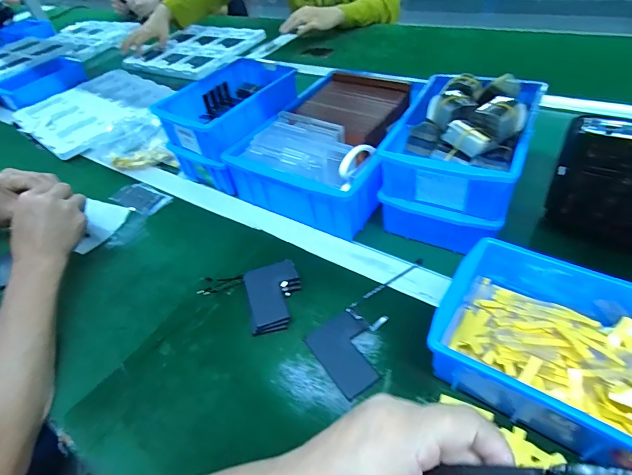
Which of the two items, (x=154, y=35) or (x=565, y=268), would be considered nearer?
(x=565, y=268)

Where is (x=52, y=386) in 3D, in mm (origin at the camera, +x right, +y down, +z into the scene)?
(-267, 151, 372)

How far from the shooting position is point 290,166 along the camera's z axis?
493 mm

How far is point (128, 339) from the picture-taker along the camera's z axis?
15.92 inches

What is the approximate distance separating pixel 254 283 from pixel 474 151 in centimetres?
26.9

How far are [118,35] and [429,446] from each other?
1621 mm

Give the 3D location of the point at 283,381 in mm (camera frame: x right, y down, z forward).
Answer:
(-31, 136, 355)

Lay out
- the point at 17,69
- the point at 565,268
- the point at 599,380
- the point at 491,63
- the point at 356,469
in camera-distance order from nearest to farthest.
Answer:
the point at 356,469 < the point at 599,380 < the point at 565,268 < the point at 491,63 < the point at 17,69

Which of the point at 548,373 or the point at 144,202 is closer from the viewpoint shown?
the point at 548,373

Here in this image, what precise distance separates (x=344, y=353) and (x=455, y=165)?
213mm

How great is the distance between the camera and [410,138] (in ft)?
1.43

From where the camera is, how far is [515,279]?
0.38 meters

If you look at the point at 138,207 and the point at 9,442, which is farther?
the point at 138,207

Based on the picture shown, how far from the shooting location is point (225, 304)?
1.394 feet

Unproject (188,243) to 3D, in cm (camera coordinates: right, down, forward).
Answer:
(-17.3, 0.8, 50.1)

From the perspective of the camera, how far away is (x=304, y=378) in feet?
1.17

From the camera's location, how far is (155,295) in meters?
0.44

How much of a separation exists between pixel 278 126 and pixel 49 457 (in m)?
0.50

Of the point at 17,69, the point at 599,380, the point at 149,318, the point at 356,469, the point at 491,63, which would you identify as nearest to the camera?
the point at 356,469

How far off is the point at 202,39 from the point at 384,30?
55.1cm

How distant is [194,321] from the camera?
411 mm

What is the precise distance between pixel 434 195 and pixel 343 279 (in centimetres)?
13.4

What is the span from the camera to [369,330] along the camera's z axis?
38.2 centimetres
